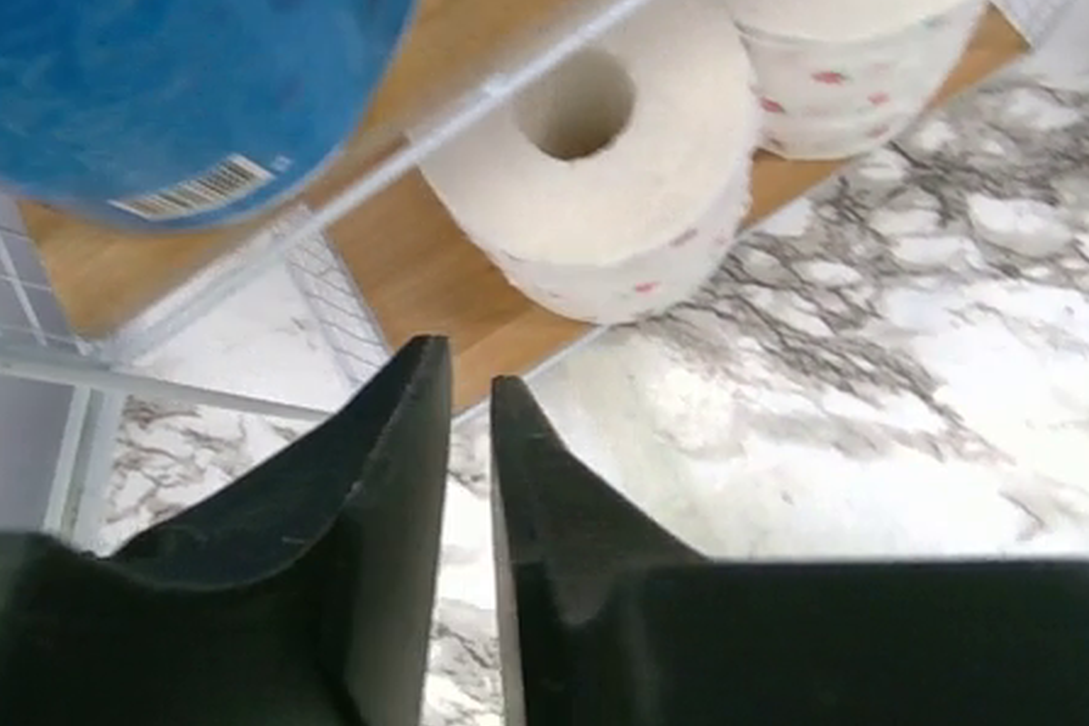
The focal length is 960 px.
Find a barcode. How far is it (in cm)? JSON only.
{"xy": [239, 176], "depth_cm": 16.3}
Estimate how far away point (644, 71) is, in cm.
29.9
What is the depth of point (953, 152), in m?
0.40
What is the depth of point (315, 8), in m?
0.15
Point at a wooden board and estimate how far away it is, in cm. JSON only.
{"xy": [427, 281], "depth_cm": 42.5}
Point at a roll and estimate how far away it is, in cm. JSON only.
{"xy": [602, 188], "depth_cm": 29.4}
